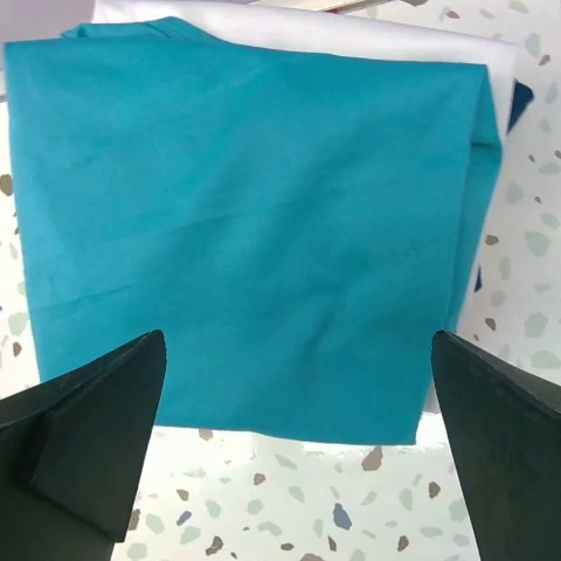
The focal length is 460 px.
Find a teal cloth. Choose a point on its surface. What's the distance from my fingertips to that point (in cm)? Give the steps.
Where the fingertips would meet: at (297, 343), depth ≈ 14.9 cm
Teal cloth: at (275, 209), depth ≈ 21.6 cm
Forward = object depth - fingertip depth = 21.6 - 14.9 = 6.7 cm
Right of the fingertips ≈ -1.1 cm
Down from the fingertips ≈ -5.4 cm
Distance = sqrt(forward^2 + right^2 + down^2) = sqrt(6.7^2 + (-1.1)^2 + (-5.4)^2) = 8.7 cm
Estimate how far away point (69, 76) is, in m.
0.21
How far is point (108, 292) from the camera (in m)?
0.23
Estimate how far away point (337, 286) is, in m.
0.23
